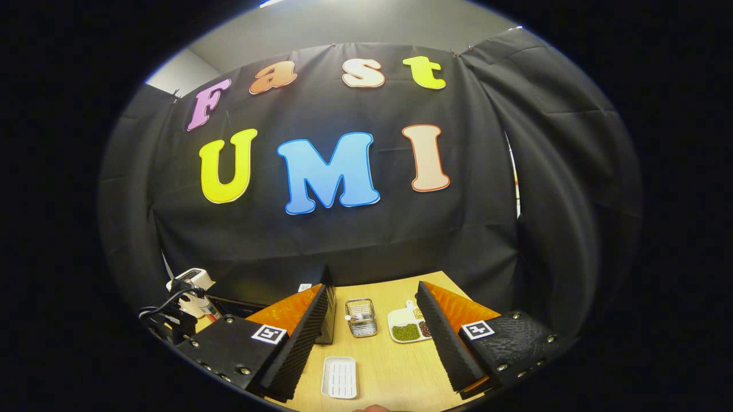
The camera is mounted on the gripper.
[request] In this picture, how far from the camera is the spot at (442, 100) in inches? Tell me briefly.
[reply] 23.2 in or so.
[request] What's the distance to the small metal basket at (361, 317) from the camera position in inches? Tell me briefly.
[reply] 16.0 in.
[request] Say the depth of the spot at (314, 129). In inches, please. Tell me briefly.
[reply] About 22.0 in.
